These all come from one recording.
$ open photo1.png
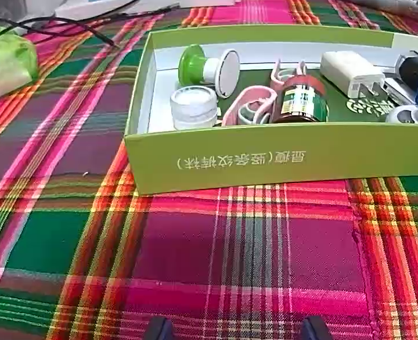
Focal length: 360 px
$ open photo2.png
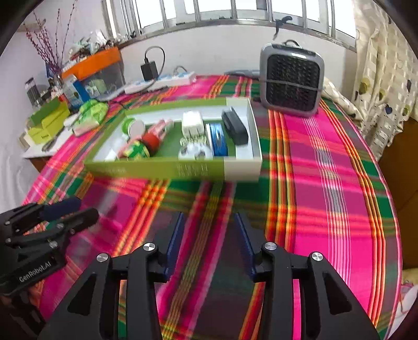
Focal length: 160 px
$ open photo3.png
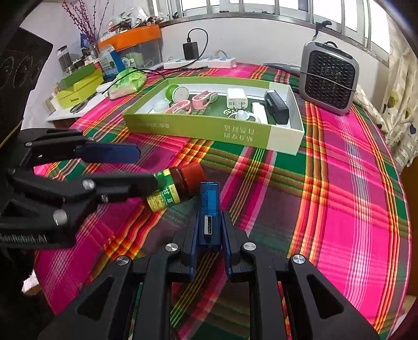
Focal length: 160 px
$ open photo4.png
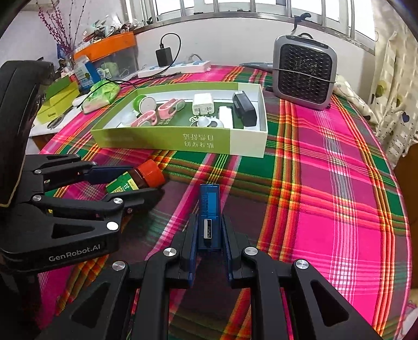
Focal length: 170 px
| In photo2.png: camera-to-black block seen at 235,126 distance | 20.0 cm. |
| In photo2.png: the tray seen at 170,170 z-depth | 17.2 cm. |
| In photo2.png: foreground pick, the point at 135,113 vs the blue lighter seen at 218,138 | The blue lighter seen at 218,138. |
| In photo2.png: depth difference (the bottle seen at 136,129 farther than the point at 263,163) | 5.1 cm. |
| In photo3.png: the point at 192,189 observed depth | 13.3 cm. |
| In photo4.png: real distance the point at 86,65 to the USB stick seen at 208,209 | 75.6 cm. |
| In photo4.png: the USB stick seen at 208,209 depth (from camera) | 11.3 cm. |
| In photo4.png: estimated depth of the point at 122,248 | 11.9 cm. |
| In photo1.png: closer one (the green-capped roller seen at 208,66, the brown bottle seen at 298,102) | The brown bottle. |
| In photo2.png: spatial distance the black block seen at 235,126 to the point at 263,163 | 6.0 cm. |
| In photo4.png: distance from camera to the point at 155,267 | 6.4 cm. |
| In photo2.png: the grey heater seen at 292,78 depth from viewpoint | 20.3 cm. |
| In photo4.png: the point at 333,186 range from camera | 14.1 cm. |
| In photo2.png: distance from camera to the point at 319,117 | 25.4 cm. |
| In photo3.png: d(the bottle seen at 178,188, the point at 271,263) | 8.9 cm. |
